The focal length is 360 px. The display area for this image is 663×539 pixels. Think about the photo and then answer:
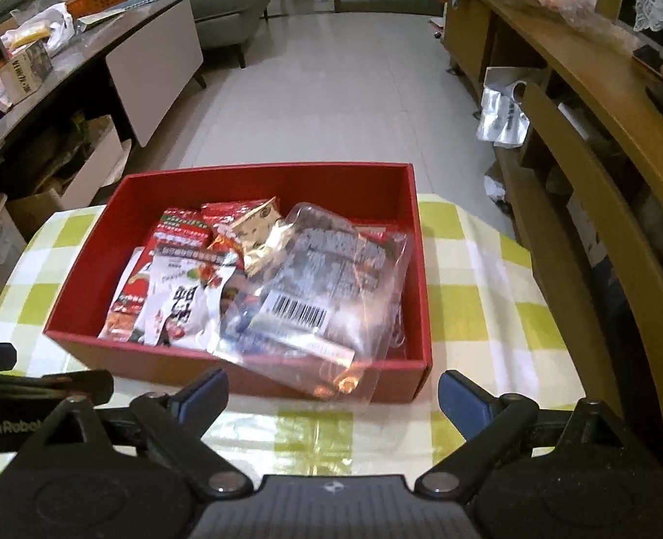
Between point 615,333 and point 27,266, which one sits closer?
point 27,266

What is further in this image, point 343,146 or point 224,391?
point 343,146

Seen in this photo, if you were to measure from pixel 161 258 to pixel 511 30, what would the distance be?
3.233 feet

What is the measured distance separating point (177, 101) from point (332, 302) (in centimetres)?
126.9

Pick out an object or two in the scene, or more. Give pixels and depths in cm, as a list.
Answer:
- barcode (295, 311): 20.5 cm
- red box (87, 346): 21.1 cm
- table (477, 302): 29.3 cm
- white packet (179, 302): 24.6 cm

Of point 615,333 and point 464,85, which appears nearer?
point 615,333

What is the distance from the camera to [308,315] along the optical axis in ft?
0.67

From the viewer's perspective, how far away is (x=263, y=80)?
1.19 meters

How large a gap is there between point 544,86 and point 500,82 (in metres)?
0.26

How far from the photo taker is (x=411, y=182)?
283 mm

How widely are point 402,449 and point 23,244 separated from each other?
26.66 inches

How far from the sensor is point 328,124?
3.159 ft

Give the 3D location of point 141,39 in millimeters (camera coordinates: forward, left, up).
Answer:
(687, 474, 588)

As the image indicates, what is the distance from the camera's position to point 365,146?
891 millimetres

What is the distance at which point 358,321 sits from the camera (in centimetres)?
20.7

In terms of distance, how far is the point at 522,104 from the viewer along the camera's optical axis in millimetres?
522

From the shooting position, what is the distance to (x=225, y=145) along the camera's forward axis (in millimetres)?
930

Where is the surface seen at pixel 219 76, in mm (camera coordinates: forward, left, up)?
(1255, 444, 772)
